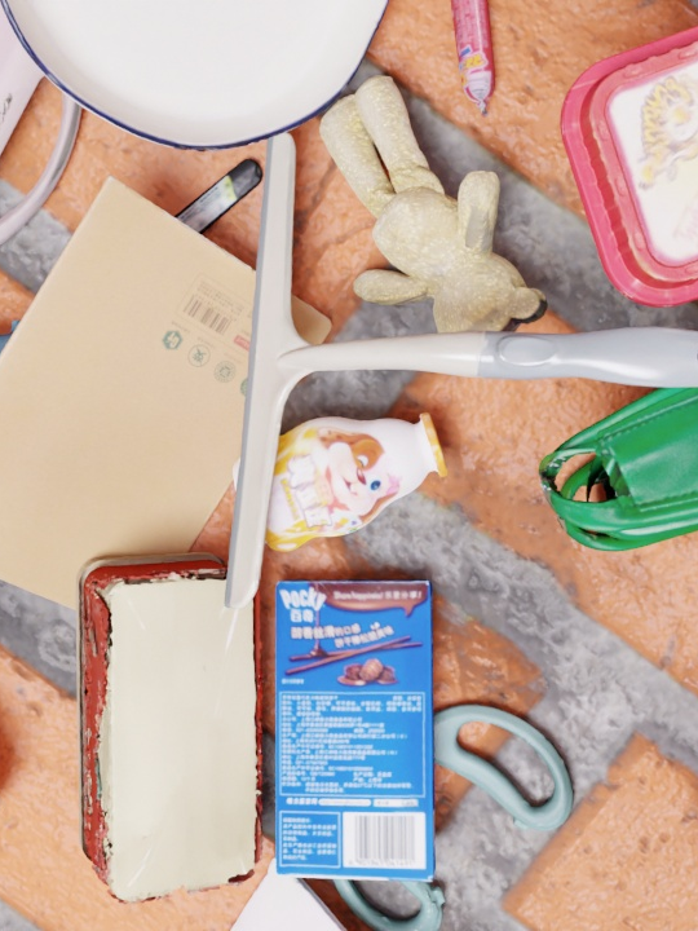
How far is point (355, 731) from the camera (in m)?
0.627
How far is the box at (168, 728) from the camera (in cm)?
61.8
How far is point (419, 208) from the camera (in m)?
0.587
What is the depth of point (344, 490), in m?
0.594
